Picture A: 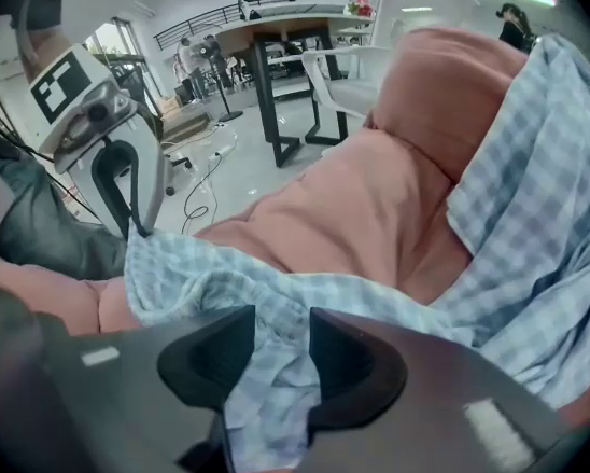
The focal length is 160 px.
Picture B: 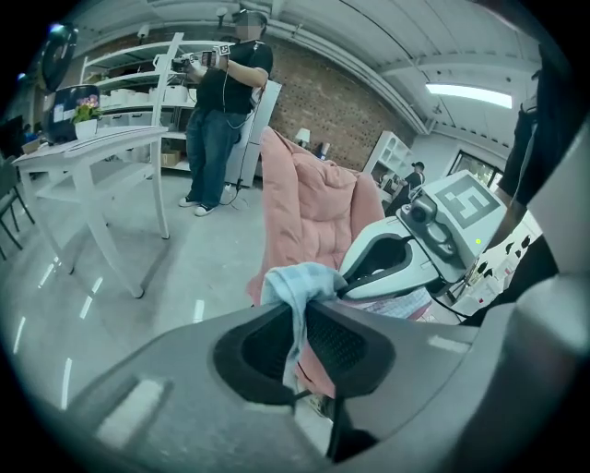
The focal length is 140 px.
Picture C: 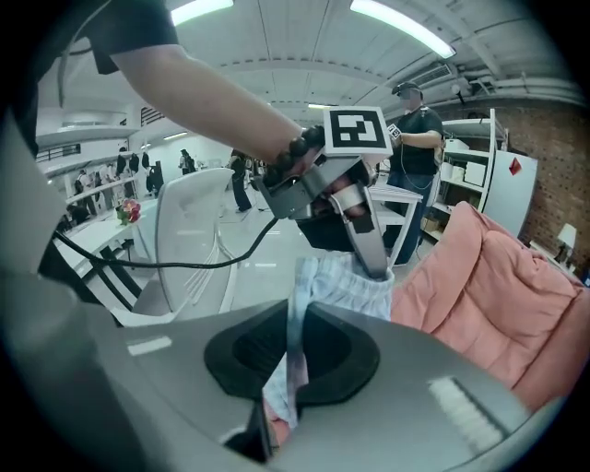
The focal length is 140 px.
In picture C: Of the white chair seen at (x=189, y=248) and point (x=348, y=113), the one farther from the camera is the white chair seen at (x=189, y=248).
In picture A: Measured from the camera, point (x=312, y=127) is 111.1 centimetres away.
